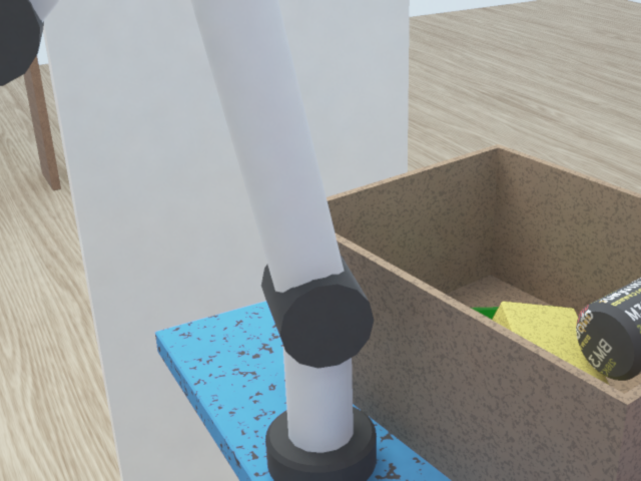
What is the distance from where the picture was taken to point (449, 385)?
2.270 feet

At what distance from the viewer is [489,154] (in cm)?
97.3

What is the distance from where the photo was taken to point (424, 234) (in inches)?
37.57

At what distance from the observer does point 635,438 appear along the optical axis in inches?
22.16

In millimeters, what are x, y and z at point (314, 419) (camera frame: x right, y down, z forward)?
(-4, 147, 701)

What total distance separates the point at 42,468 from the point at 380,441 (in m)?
1.265

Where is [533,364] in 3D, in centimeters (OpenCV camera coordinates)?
(15.2, 8.8, 60.2)

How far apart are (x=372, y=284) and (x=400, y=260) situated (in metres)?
0.207

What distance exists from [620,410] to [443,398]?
185mm

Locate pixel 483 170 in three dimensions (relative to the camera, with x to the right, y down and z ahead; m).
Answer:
(0.188, -0.080, 0.977)

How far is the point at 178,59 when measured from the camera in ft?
3.913

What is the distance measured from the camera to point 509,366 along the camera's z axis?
24.56 inches

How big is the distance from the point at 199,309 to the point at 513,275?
550mm

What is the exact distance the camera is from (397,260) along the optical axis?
94.2cm

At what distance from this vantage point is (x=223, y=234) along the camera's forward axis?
1331 mm

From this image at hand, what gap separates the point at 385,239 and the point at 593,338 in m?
0.286

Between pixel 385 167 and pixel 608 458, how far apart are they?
90.2 centimetres

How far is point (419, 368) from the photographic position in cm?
72.0
